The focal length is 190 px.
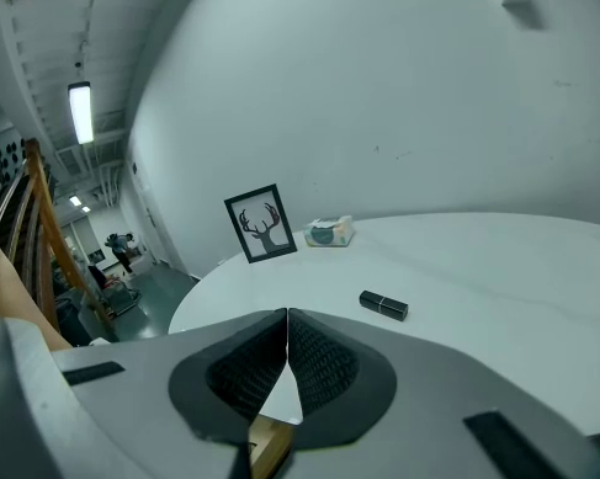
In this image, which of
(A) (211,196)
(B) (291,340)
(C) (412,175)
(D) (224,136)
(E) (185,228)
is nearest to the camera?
(B) (291,340)

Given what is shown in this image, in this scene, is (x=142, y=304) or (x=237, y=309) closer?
(x=237, y=309)

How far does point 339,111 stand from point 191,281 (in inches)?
109.70

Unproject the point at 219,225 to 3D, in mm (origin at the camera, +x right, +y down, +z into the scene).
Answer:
(-560, -89, 1235)

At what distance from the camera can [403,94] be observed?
38.1 cm

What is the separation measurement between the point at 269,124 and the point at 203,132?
523 mm

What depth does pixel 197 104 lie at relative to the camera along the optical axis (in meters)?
0.82

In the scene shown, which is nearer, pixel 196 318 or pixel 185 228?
pixel 196 318

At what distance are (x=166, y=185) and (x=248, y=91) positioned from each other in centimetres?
144.2

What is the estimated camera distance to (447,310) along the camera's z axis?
22.3cm

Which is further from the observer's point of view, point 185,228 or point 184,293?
point 184,293

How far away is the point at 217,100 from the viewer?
2.390 feet

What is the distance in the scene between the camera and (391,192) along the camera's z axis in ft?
1.77

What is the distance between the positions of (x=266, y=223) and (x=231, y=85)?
2.286 ft

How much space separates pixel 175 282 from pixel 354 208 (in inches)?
116.89

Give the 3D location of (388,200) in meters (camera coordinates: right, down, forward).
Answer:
(0.283, -0.121, 0.554)

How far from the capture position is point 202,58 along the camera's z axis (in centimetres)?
64.0

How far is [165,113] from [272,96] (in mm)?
1134

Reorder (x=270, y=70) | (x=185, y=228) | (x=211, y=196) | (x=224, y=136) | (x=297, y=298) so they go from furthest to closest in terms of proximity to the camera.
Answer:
(x=185, y=228) > (x=211, y=196) > (x=224, y=136) > (x=270, y=70) > (x=297, y=298)

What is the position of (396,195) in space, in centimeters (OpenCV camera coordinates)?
(29.9, -13.3, 53.4)

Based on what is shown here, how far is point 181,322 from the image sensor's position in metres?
0.37

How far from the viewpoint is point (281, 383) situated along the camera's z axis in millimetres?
208

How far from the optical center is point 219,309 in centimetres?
38.5
